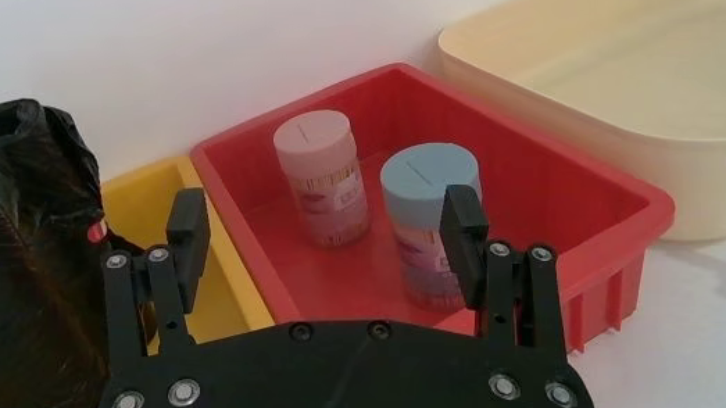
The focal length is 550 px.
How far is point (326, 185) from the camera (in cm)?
35.1
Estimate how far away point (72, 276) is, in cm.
28.1
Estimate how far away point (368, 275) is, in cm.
36.4
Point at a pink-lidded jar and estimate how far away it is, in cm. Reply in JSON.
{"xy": [315, 146], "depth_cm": 34.1}
